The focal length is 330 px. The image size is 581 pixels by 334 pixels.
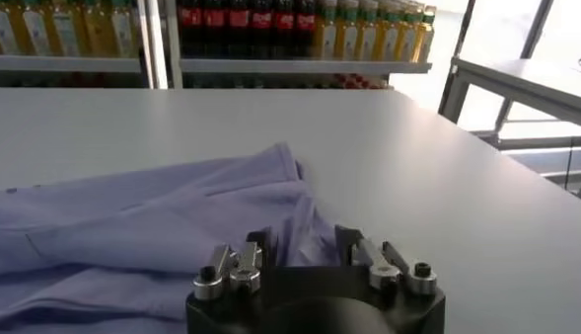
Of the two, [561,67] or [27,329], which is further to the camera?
[561,67]

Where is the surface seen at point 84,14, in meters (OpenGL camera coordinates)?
(-0.576, 0.426, -0.918)

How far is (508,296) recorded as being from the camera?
21.2cm

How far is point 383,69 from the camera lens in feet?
3.751

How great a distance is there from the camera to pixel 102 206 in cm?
26.4

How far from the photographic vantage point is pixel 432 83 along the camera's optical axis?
1.872 meters

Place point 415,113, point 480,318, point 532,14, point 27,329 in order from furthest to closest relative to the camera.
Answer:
point 532,14 → point 415,113 → point 480,318 → point 27,329

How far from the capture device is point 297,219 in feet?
0.816

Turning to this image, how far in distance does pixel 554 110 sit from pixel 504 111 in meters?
1.759

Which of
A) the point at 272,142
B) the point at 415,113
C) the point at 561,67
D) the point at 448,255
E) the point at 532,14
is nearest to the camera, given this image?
the point at 448,255

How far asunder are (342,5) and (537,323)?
1.053m

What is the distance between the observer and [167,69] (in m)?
0.959

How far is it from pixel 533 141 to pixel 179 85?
2521 mm

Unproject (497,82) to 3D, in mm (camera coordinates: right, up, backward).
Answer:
(565, 230, -873)

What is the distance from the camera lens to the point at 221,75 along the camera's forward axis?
1.245 meters

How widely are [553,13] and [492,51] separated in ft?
1.311

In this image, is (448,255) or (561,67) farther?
(561,67)

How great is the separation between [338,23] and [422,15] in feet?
1.000

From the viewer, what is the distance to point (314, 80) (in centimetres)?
136.7

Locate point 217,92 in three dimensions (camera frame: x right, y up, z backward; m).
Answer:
(-0.118, 0.121, -0.532)

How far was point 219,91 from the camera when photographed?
53.8cm

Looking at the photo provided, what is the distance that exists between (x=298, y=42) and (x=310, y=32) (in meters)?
0.051

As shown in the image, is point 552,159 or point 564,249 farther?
point 552,159
